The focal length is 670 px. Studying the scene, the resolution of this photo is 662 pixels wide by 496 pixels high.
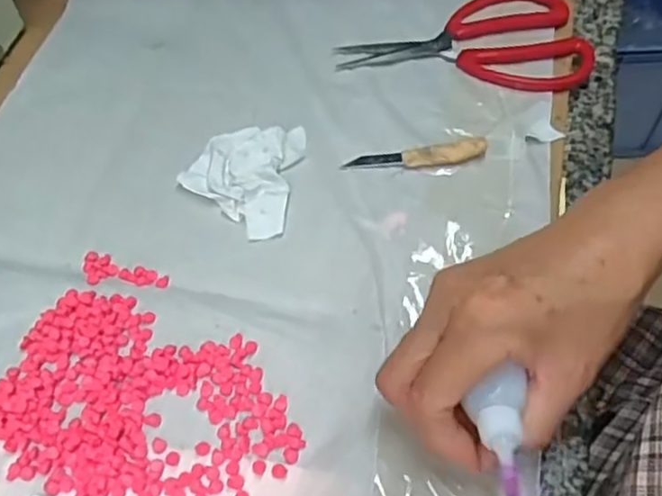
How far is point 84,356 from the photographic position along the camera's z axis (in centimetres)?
33.8

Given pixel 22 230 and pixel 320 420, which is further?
pixel 22 230

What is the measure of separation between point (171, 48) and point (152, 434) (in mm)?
286

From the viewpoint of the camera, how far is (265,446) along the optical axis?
30.9 cm

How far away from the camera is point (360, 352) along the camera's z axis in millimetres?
338

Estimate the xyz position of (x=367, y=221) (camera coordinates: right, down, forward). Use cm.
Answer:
(2.1, -1.5, 38.0)

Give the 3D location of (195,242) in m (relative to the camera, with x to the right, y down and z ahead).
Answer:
(-0.077, -0.003, 0.380)

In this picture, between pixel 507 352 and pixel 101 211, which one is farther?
pixel 101 211

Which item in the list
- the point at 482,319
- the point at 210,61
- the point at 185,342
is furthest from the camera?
the point at 210,61

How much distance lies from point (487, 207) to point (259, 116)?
0.15 m

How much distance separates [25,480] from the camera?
0.31m

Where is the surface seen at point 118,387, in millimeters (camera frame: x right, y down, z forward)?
(-105, 69, 327)

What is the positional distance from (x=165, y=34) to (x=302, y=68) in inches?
4.48

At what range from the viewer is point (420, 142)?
0.41 metres

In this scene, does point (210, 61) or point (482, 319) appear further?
point (210, 61)

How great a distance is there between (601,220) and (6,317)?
11.88 inches

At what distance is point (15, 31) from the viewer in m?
0.48

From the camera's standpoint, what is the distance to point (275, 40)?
1.545 feet

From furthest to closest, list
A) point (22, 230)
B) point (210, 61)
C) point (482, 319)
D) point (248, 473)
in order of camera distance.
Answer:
point (210, 61), point (22, 230), point (248, 473), point (482, 319)

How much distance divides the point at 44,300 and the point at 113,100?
0.16m

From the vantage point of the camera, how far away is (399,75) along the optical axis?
442 mm

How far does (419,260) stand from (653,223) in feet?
0.39

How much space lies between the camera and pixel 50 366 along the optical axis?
0.34 metres
